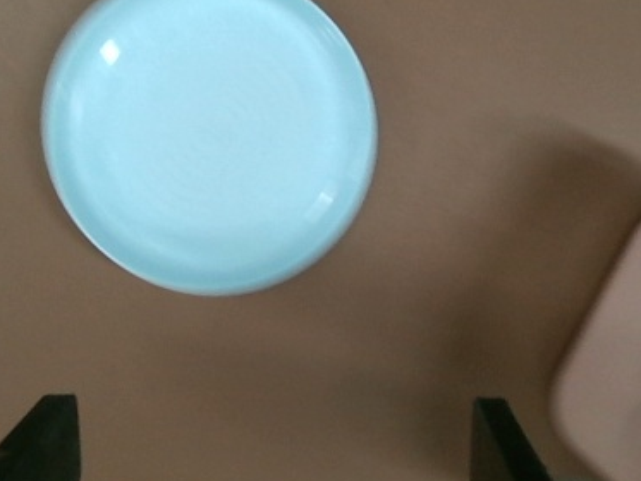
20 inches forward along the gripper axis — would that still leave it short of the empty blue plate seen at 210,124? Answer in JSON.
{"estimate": false}
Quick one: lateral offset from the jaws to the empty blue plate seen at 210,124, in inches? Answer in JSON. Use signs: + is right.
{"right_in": -2.1}
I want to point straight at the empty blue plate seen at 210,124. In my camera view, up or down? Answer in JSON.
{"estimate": "up"}
